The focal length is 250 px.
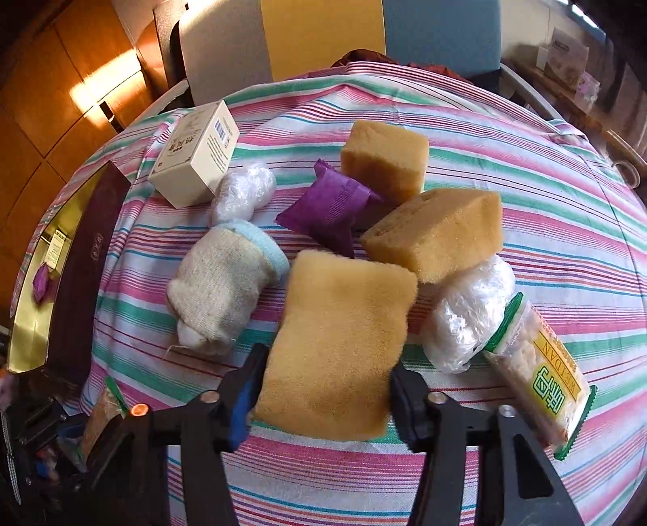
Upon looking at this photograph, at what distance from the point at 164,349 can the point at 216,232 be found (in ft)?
0.295

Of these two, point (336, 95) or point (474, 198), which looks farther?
point (336, 95)

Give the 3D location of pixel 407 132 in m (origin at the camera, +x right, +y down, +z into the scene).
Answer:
(0.064, -0.115, 0.156)

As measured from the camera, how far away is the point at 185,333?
10.9 cm

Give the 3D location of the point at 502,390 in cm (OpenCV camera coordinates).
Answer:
(10.5, 6.2, 10.7)

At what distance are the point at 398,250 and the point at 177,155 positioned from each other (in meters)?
0.179

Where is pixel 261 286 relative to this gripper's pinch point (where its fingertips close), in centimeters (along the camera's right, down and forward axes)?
(-3.4, -3.5, 0.2)

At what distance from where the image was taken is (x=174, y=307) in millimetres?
111

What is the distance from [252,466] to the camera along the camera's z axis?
0.350 feet

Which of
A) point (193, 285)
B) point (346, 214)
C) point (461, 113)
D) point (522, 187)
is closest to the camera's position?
point (193, 285)

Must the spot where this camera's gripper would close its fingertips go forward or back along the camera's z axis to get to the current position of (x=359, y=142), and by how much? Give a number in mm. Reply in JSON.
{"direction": "forward", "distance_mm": 26}

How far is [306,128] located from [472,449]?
0.993 ft

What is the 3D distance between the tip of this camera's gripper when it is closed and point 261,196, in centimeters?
11.4

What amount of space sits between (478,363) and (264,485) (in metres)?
0.139

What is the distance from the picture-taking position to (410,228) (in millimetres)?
112

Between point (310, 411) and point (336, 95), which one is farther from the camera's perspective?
point (336, 95)

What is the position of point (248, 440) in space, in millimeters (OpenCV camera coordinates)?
(-40, 87, 114)

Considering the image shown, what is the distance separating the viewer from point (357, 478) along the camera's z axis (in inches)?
3.91

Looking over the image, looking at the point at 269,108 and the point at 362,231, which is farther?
the point at 269,108

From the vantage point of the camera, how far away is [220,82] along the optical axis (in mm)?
627

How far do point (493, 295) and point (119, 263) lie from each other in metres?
0.289

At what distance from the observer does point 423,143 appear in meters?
0.151

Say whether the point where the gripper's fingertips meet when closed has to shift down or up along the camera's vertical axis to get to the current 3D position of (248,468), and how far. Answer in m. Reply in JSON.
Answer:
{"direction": "down", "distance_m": 0.067}

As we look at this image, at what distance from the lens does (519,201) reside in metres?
0.159

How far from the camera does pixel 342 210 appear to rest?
5.47 inches

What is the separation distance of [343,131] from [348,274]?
18.6cm

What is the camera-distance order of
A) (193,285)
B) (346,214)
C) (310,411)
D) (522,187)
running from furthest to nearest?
(522,187) → (346,214) → (193,285) → (310,411)
